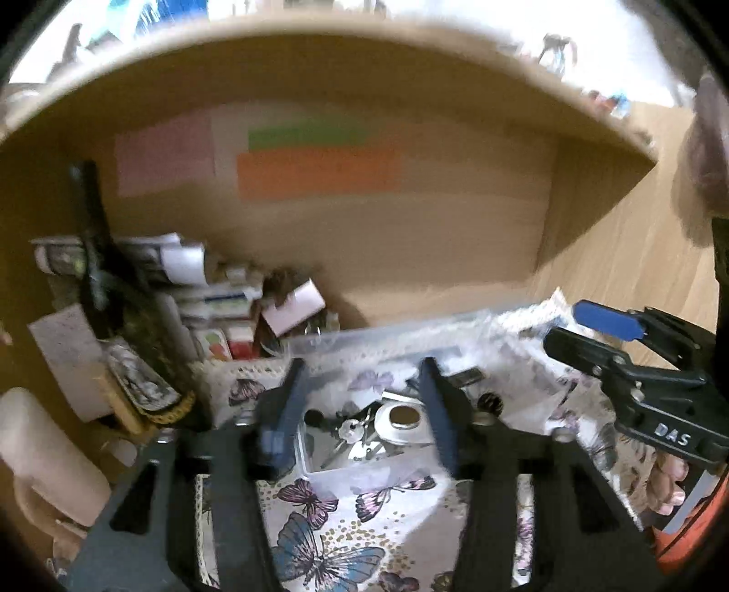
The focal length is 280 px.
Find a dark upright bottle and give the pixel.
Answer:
(94,237)

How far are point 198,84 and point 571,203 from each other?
1.798 ft

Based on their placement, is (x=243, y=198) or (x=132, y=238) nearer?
(x=132, y=238)

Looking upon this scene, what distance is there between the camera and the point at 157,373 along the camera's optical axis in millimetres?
185

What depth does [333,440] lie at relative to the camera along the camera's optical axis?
25.6 cm

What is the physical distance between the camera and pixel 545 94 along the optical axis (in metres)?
0.14

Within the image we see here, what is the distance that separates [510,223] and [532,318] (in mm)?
172

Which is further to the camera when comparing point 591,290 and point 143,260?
point 591,290

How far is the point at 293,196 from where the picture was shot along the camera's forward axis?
1.075 ft

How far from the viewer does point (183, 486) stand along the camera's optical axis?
51 millimetres

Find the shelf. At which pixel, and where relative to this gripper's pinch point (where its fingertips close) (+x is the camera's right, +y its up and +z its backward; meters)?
(346, 59), offset (-0.012, 0.193, -0.009)

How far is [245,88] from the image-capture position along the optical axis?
19.3 centimetres

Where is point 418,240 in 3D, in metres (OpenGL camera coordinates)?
(0.079, 0.080, -0.405)

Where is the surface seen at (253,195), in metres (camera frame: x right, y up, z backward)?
(-0.138, 0.122, -0.312)

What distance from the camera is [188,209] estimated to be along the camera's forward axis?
11.51 inches

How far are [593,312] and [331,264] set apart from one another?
32.1 centimetres

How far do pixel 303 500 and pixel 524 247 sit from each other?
52.4 cm

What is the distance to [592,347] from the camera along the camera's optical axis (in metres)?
0.11

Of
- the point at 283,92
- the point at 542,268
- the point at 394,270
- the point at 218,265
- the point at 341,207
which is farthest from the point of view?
the point at 542,268
